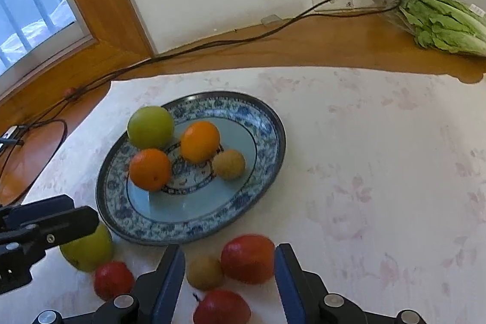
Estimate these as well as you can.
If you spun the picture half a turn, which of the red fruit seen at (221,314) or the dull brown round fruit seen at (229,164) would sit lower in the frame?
The dull brown round fruit
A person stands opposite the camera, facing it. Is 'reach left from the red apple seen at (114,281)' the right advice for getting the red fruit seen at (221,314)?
Yes
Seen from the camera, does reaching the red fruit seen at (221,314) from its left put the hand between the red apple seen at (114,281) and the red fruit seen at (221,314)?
Yes
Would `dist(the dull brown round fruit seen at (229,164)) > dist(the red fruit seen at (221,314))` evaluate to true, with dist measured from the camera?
Yes
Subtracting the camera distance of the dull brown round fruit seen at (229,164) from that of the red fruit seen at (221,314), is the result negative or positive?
Negative
